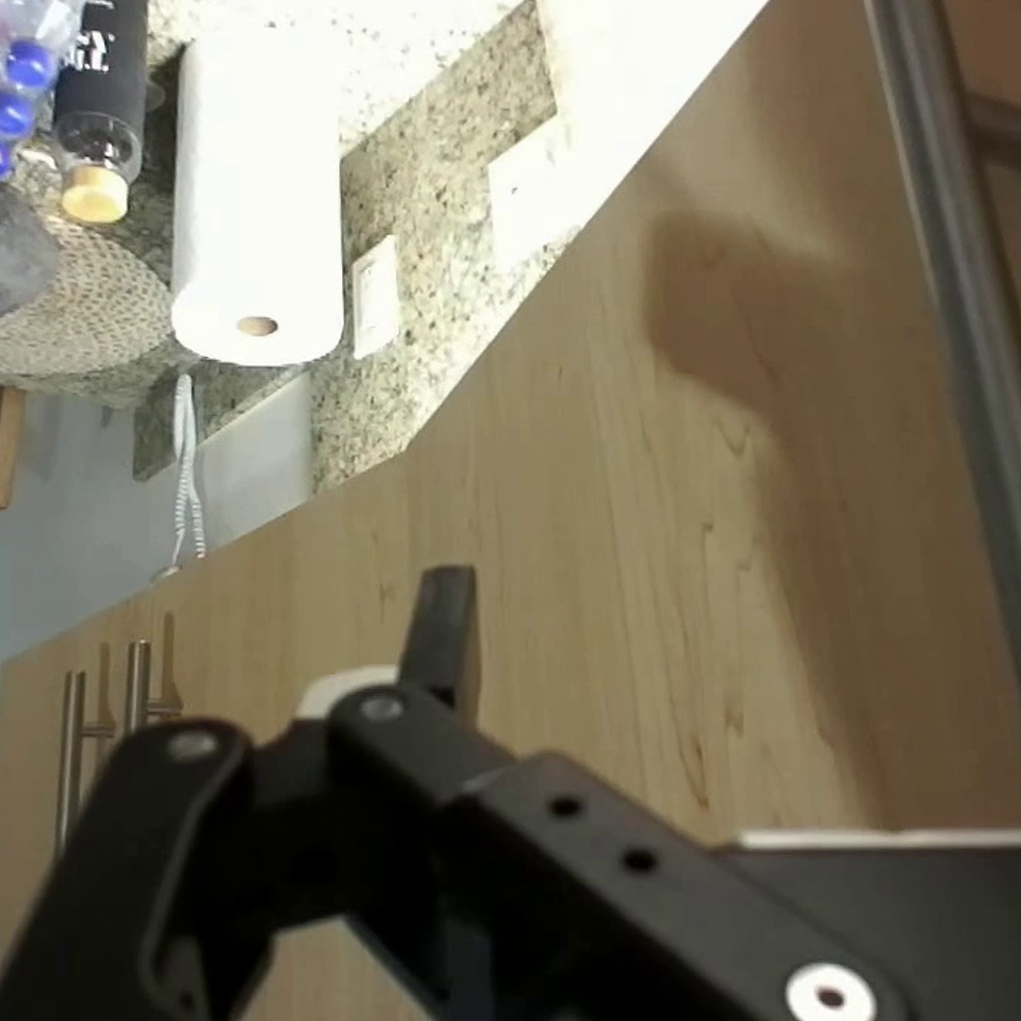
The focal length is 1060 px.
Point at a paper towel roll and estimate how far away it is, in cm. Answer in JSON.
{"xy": [260, 139], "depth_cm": 100.3}
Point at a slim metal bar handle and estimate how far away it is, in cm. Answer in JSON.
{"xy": [74, 730], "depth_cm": 68.8}
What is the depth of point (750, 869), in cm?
9.2
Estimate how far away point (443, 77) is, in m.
1.106
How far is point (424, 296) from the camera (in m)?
1.068
